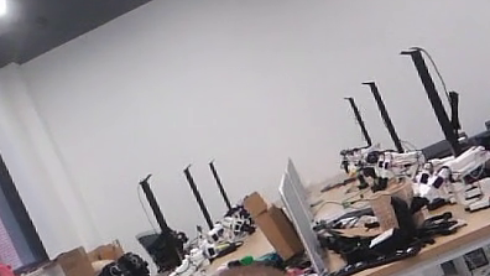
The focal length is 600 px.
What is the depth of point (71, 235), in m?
5.167
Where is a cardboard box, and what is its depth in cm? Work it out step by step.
Location: (274, 220)
Edge pixels: (266, 212), (294, 254)
Size in the image = √((294 - 266)² + (254 - 212)²) = 50 px
True size ≈ 18.9 cm
Distance = focal length × true size / size in the image = 600 × 18.9 / 50 = 226.8 cm
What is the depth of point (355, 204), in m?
2.954
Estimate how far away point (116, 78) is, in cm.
519.5
